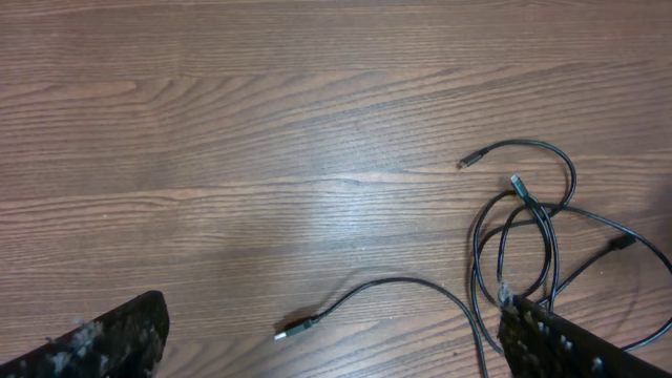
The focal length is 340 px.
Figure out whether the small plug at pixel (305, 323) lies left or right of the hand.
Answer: Left, no doubt.
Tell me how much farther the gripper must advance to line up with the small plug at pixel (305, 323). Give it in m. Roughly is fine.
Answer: Roughly 0.18 m ahead of the tips.
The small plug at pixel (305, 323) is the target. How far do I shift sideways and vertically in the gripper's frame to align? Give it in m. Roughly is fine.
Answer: Go 0.03 m left and 0.21 m down.
